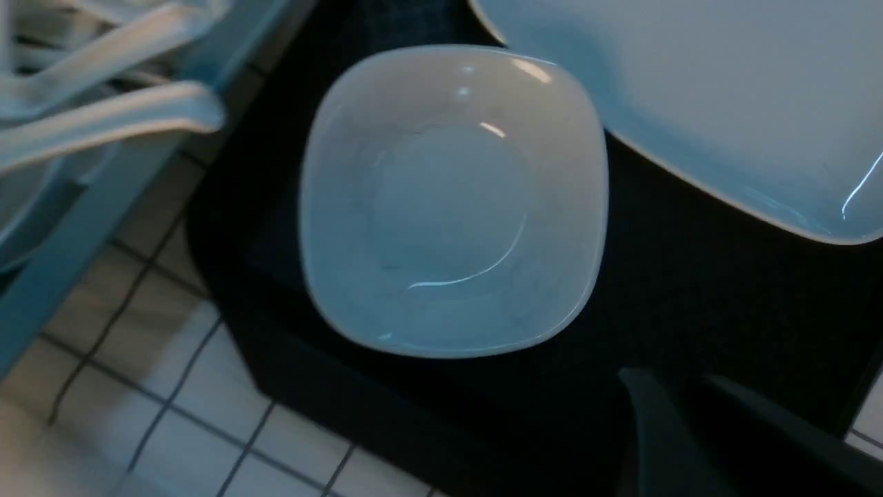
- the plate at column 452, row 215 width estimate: 12.8 centimetres
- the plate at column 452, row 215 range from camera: 28.0 centimetres
